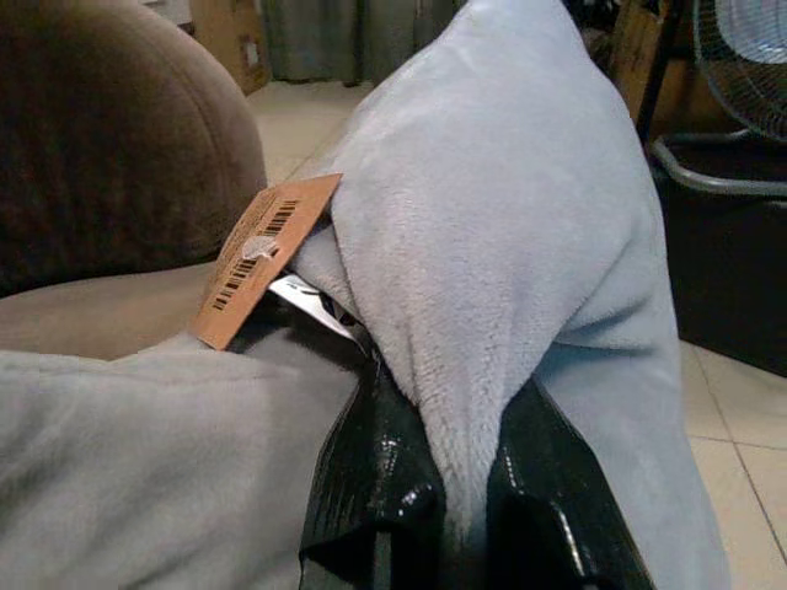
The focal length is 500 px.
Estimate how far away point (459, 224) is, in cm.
8.4
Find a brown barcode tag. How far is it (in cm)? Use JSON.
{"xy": [279, 218], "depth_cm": 12.8}
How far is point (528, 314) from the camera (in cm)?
7.6
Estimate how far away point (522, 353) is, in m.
0.071
